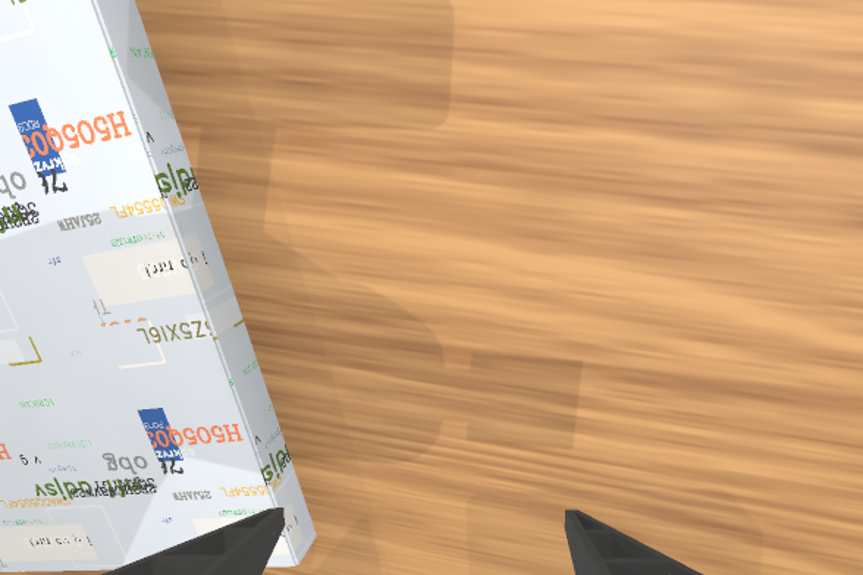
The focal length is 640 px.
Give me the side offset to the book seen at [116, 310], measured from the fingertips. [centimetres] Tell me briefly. Maybe 10.4 cm left.
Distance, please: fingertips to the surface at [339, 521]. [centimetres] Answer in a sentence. The fingertips are 10.8 cm from the surface at [339, 521].
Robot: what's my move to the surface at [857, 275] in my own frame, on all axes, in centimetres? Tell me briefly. Approximately 11.7 cm right, 5.4 cm up and 3.5 cm forward.
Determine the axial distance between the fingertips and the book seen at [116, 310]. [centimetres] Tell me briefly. Still 6.6 cm.
